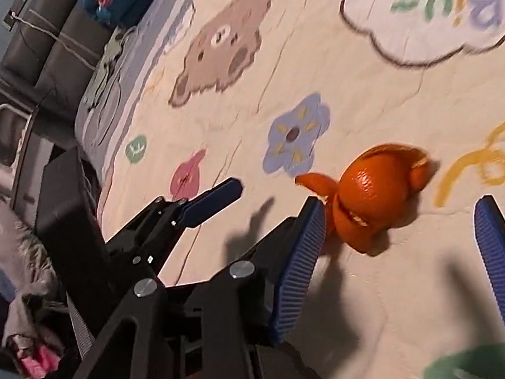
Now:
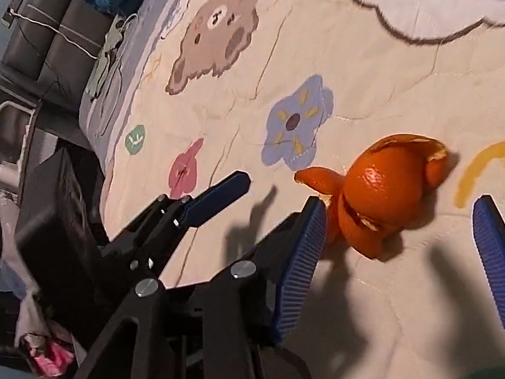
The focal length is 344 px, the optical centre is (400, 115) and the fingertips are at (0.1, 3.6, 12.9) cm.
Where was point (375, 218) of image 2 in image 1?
[366, 216]
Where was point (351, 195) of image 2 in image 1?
[344, 196]
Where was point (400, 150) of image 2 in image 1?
[388, 157]
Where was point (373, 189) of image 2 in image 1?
[364, 189]
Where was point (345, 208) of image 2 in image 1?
[339, 207]
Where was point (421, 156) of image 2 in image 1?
[407, 164]
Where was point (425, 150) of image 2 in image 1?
[410, 158]
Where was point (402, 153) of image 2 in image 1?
[390, 160]
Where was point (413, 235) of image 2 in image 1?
[398, 232]
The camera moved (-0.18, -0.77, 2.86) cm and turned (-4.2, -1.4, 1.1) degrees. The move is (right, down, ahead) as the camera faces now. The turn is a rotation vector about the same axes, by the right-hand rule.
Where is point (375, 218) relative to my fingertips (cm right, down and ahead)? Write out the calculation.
In image 1: (366, 216)
Lens distortion: small
Without the rotation = (366, 216) rotated by (4.2, 1.4, -1.1) degrees = (377, 190)
Disparity in y = 190 - 218 = -28 px
Pixels from centre = 190 - 115 = 75 px
Depth = (focal length * move down - pixels from centre * move ahead) / disparity = (344 * (-0.77) - 75 * 2.86) / (-28) = (-264.88 - 214.5) / (-28) = -479.38 / (-28) = 17.1 cm
Right of the camera ≈ -1.3 cm
Down from the camera ≈ 5.3 cm
From the fingertips = (right, down, depth) - fingertips = (-1.3, 5.3, 17.1) - (0.1, 3.6, 12.9) = (-1.4, 1.7, 4.2) cm
Between the fingers? no
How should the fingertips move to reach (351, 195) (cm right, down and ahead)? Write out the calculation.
In image 1: (344, 196)
Lens distortion: small
Without the rotation = (344, 196) rotated by (4.2, 1.4, -1.1) degrees = (355, 171)
Disparity in y = 171 - 195 = -24 px
Pixels from centre = 171 - 115 = 56 px
Depth = (focal length * move down - pixels from centre * move ahead) / disparity = (344 * (-0.77) - 56 * 2.86) / (-24) = (-264.88 - 160.16) / (-24) = -425.04 / (-24) = 17.7 cm
Right of the camera = (x - centre x) * depth / focal length = (351 - 400) * 17.7 / 344 = -2.5 cm
Down from the camera = (y - centre y) * depth / focal length = (195 - 115) * 17.7 / 344 = 4.1 cm
From the fingertips = (right, down, depth) - fingertips = (-2.5, 4.1, 17.7) - (0.1, 3.6, 12.9) = (-2.6, 0.5, 4.8) cm
Between the fingers? no
